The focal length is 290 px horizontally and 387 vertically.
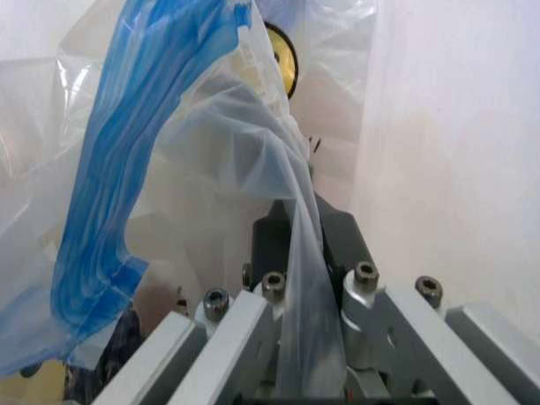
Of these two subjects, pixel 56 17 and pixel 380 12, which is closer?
pixel 380 12

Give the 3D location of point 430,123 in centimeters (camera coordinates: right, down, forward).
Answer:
(20.5, -7.5, 36.8)

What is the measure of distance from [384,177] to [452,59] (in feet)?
0.431

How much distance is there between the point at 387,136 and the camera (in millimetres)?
385

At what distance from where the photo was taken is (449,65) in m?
0.344

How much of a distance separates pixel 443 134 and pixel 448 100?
0.032 meters

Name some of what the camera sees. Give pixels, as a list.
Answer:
- bag (161,126)

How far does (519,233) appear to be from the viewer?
0.385 m

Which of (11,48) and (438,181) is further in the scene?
(11,48)

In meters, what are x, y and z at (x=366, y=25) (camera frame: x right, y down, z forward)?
(0.109, -0.150, 0.325)

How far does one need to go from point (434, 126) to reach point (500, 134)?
7.6 cm

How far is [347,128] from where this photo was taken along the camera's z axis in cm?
37.3

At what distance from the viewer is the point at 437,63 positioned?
1.137 ft

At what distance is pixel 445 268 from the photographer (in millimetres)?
423

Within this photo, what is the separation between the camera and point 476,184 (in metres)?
0.378

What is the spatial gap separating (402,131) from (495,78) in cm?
10.6

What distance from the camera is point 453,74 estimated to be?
13.63 inches
